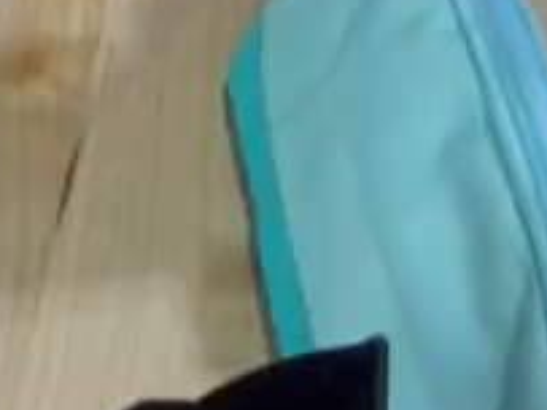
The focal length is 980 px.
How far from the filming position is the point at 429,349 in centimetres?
23.7

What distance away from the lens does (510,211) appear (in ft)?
0.736

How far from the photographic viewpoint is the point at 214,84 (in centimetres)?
34.1

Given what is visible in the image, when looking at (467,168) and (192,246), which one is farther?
(192,246)

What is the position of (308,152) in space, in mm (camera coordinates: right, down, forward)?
(11, -15, 282)

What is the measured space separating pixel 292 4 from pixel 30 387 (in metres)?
0.136

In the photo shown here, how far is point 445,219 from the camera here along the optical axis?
0.782 ft

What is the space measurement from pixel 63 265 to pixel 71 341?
2.4cm

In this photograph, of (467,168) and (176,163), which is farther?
(176,163)

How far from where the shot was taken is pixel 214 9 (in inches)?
14.02

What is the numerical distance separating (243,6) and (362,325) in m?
0.150

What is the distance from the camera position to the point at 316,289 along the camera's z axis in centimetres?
26.9

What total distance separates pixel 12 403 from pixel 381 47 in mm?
141

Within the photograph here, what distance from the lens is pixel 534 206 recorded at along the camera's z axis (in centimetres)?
22.1

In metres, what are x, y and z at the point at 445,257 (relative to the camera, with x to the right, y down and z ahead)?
(0.042, 0.013, 0.237)

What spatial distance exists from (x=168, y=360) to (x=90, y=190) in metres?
0.061

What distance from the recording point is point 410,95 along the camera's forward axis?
0.832ft

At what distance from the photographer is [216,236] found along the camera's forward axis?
1.028 feet

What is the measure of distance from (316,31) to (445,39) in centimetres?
5.3

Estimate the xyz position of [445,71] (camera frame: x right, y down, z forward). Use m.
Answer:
(0.044, -0.033, 0.246)
